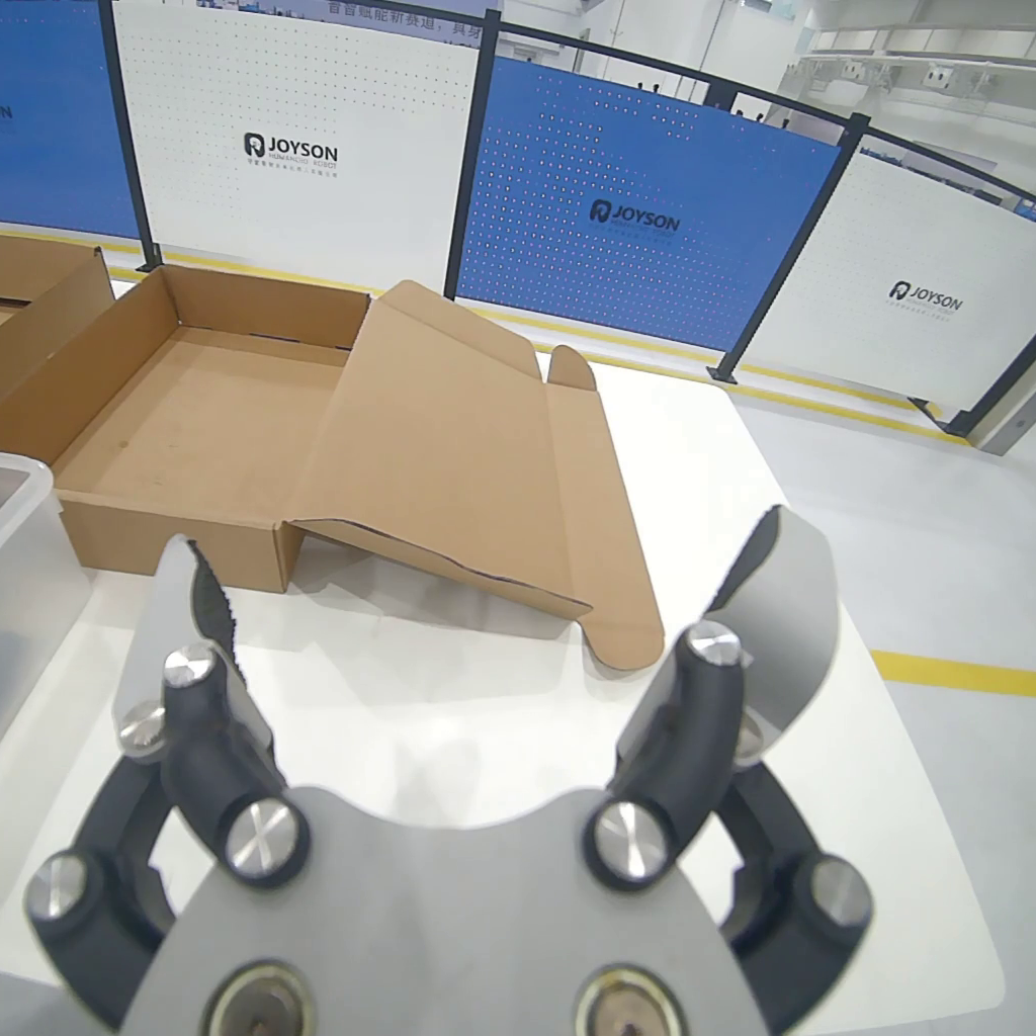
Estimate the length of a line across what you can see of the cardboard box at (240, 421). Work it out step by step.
Physical size ≈ 47.6 cm
Endpoints: (26, 380), (625, 496)
Size in pixels = √((625 − 26)² + (496 − 380)²) = 610 px
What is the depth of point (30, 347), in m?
0.399
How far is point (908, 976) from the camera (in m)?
0.213
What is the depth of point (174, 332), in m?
0.500
